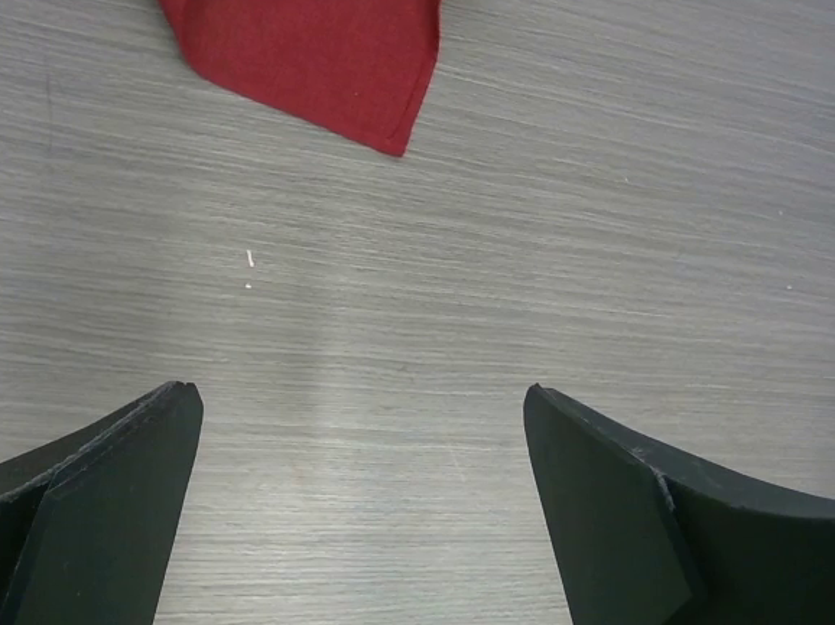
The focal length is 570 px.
Test item: indicate whether the dark red cloth napkin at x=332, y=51 is located left or right of the gripper.
Answer:
left
In gripper-forward terms, how far away is the dark red cloth napkin from the tips? Use centimetres.
Answer:
approx. 30.9 centimetres
